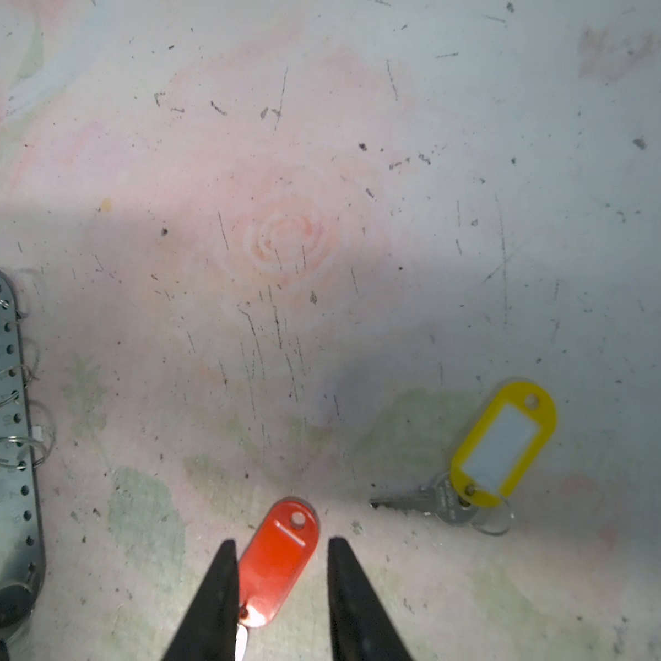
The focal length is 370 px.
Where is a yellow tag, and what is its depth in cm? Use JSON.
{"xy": [514, 428], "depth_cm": 14.2}
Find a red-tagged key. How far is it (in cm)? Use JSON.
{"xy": [282, 545], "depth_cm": 14.8}
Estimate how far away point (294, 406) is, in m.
0.155
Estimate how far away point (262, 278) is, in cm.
16.3
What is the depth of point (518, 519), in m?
0.140
